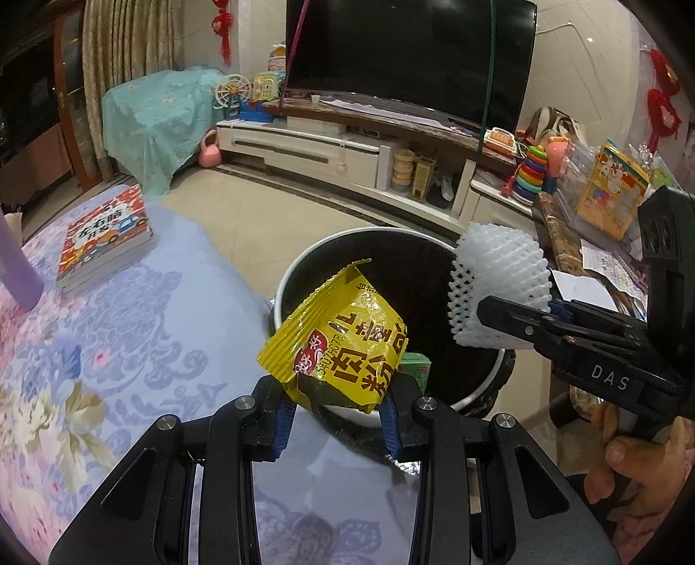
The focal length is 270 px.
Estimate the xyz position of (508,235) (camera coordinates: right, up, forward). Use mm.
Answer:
(112, 33, 145)

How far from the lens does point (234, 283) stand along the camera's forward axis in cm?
25.7

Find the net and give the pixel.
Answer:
(495,287)

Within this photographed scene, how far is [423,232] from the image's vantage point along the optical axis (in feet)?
3.736

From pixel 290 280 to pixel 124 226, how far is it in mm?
263

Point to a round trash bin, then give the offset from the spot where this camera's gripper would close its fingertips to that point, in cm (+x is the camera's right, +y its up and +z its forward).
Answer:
(304, 260), offset (-2.7, 5.8, 11.7)

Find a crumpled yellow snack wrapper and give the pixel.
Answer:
(336,347)

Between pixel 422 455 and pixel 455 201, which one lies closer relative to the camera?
pixel 422 455

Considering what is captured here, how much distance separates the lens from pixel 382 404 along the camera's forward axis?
3.41 inches

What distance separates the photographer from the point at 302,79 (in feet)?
3.606

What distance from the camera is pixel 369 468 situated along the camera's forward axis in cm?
14.9

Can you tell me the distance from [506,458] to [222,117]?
1.974 metres

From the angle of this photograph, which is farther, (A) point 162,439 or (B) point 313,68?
(B) point 313,68

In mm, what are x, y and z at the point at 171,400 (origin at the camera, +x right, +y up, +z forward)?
(-125, -88, 166)

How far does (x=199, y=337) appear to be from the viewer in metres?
0.204

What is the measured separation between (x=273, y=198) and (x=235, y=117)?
0.735 m

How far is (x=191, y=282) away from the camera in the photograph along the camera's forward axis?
249 millimetres

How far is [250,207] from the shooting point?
1260 mm

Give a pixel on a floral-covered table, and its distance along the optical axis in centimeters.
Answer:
[108, 347], 18.8 centimeters

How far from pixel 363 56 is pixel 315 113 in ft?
1.252

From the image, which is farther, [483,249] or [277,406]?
[483,249]

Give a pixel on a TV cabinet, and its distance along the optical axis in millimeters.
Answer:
(325,147), 1143 millimeters
